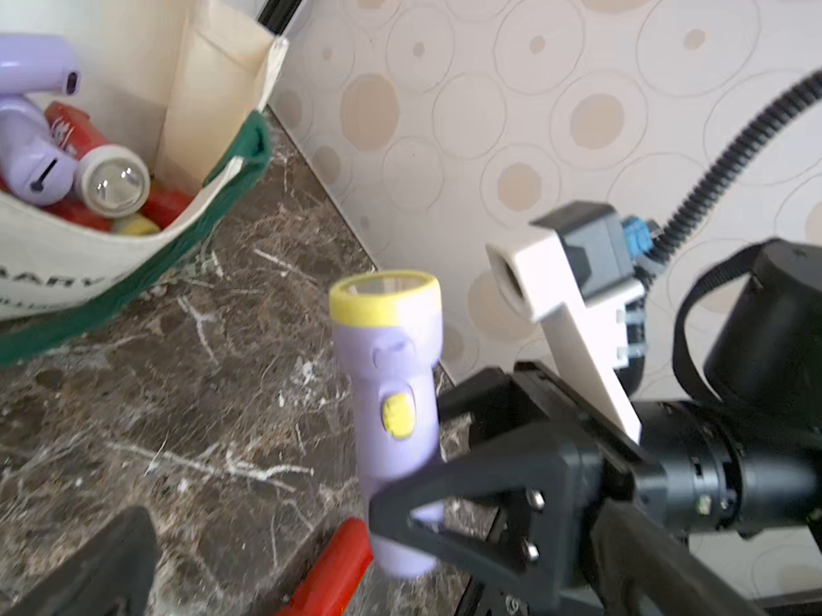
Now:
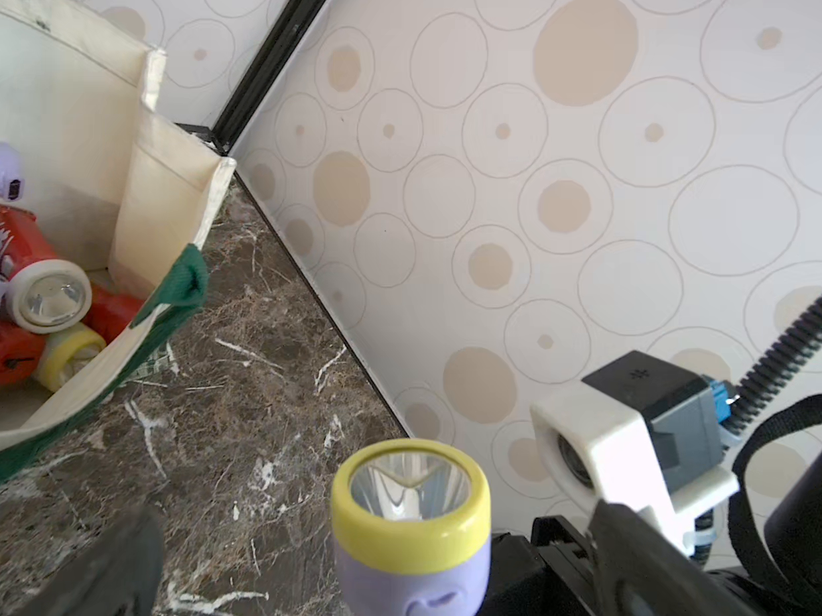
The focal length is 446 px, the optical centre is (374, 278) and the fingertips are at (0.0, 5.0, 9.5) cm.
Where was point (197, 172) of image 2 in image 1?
[250, 53]
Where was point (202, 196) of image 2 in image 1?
[256, 79]
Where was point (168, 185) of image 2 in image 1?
[221, 70]
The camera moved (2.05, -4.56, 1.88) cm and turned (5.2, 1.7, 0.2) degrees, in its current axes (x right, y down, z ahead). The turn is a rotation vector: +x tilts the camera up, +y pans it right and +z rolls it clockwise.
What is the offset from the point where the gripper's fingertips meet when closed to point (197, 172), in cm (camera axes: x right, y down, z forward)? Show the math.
Same point in image 1: (250, 53)
Lens distortion: small, but non-square pixels can throw off triangulation
Estimated depth ≈ 27.6 cm
Right of the camera ≈ -11.0 cm
Down from the camera ≈ -6.2 cm
From the fingertips = (right, down, depth) - fingertips = (-11.0, -6.2, 27.6) - (0.0, 5.0, 9.5) = (-11.0, -11.2, 18.1) cm
Would closing now pinch that exact spot? no
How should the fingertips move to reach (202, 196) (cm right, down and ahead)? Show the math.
Same point in image 1: (256, 79)
Lens distortion: small, but non-square pixels can throw off triangulation
Estimated depth ≈ 27.5 cm
Right of the camera ≈ -10.6 cm
Down from the camera ≈ -4.7 cm
From the fingertips = (right, down, depth) - fingertips = (-10.6, -4.7, 27.5) - (0.0, 5.0, 9.5) = (-10.6, -9.7, 18.0) cm
Would closing now pinch that exact spot? no
